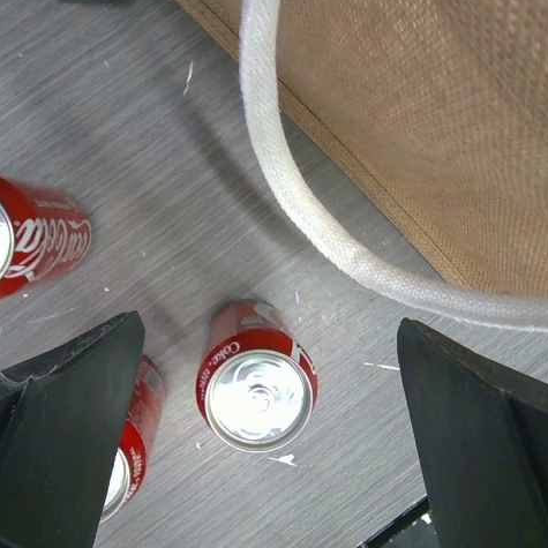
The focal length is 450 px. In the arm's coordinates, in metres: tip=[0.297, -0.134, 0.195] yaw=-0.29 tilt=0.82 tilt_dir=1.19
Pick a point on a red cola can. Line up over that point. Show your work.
Red cola can: at (149, 395)
Going straight down, the gripper lands at: (246, 278)
Offset right in the image ≈ -0.061 m
Offset up in the image ≈ -0.068 m
Image right, in the arm's axes = (cos(yaw), sin(yaw)) = (cos(-0.29), sin(-0.29)) = (0.958, -0.286)
Image up, in the arm's axes = (-sin(yaw), cos(yaw)) = (0.286, 0.958)
Move = offset right · image right + offset up · image up = -0.061 · (0.958, -0.286) + (-0.068) · (0.286, 0.958) = (-0.078, -0.048) m
Goal = tip + move = (0.297, -0.134) + (-0.078, -0.048) = (0.219, -0.182) m
Distance to move = √((-0.078)² + (-0.048)²) = 0.092 m
Already lined up (within 0.02 m)? 0.092 ≥ 0.02, so no
